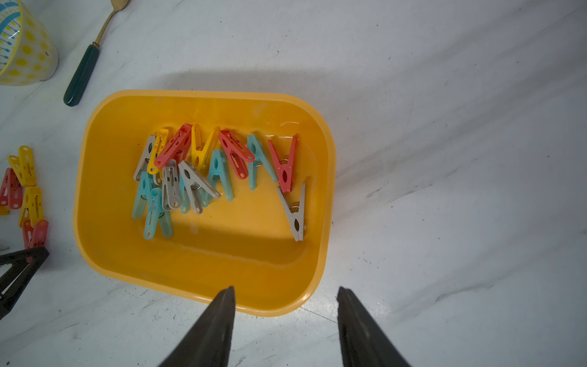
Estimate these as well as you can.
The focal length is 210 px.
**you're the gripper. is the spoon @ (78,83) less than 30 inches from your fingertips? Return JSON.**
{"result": true}

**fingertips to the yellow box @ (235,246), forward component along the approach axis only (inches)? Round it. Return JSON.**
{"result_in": 5}

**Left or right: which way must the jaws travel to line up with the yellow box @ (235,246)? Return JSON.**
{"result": "left"}

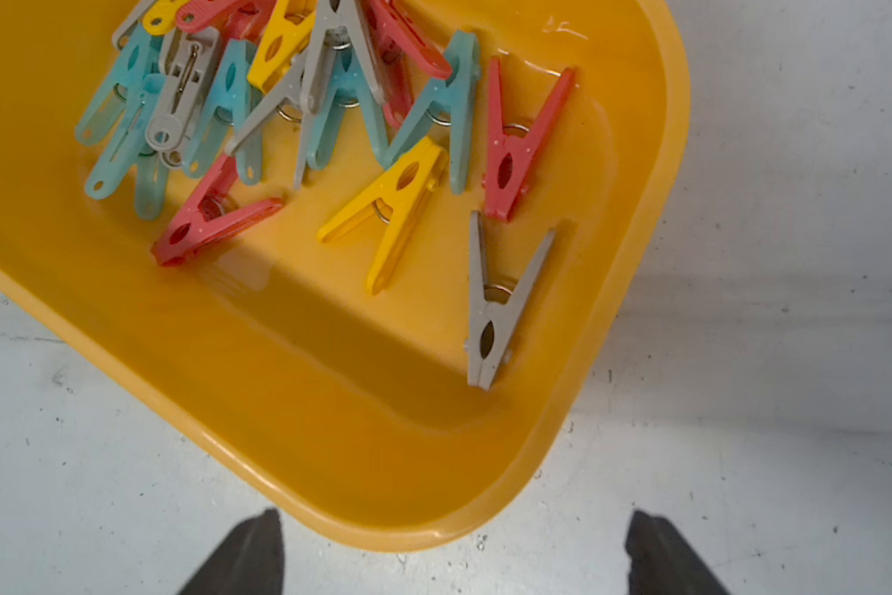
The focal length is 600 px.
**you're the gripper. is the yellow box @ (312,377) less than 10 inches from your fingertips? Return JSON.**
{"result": true}

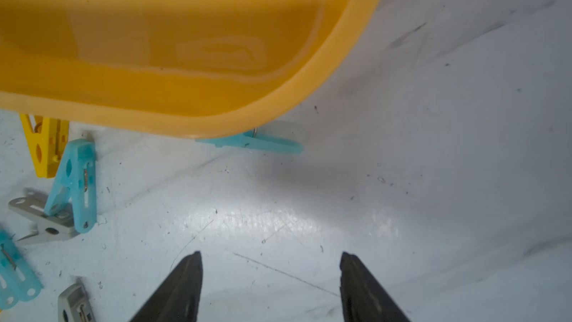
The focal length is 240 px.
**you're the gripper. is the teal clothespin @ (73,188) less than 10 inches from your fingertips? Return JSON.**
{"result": true}

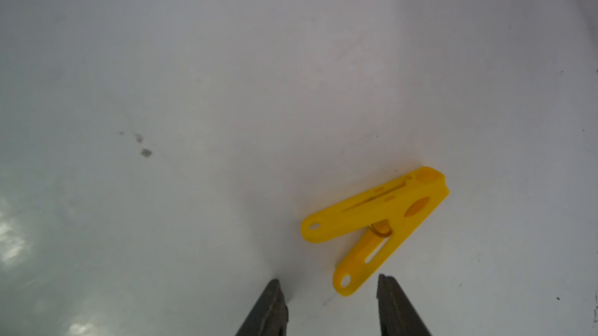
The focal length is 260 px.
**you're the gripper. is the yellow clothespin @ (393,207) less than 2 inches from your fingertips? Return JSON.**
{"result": true}

